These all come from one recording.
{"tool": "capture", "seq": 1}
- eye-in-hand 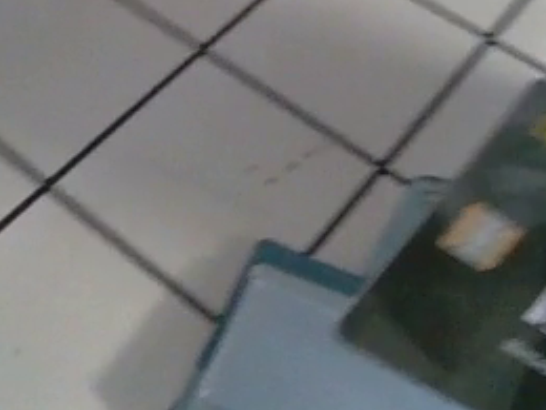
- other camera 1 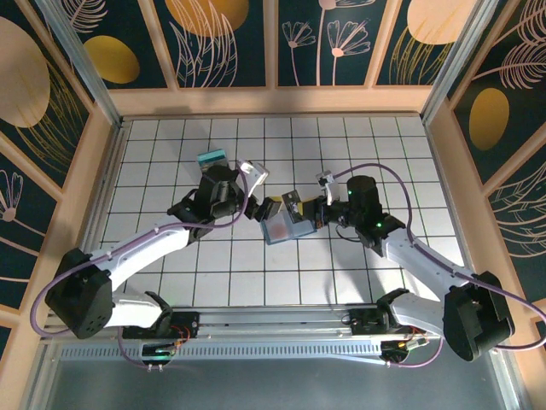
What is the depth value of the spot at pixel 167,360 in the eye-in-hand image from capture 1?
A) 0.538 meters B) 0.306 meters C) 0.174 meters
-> B) 0.306 meters
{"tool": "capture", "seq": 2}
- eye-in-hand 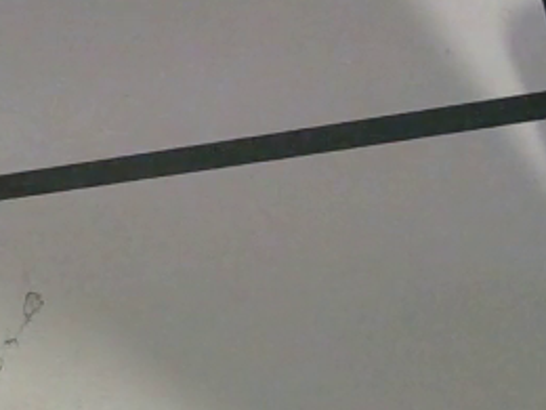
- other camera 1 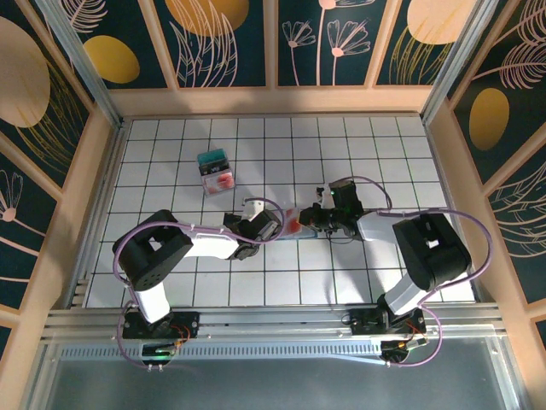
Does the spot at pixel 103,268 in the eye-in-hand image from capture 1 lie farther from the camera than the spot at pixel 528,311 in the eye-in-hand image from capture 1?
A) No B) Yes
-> B) Yes
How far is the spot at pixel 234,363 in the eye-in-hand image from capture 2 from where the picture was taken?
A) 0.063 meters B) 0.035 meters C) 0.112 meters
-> C) 0.112 meters
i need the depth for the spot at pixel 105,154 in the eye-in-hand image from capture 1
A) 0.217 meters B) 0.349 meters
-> B) 0.349 meters
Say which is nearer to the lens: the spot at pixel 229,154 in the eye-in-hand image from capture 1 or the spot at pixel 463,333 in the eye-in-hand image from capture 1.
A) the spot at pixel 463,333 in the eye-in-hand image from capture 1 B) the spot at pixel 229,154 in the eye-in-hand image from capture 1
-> A) the spot at pixel 463,333 in the eye-in-hand image from capture 1
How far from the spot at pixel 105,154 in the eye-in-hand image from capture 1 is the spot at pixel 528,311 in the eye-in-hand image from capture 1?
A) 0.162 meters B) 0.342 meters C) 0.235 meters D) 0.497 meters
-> C) 0.235 meters
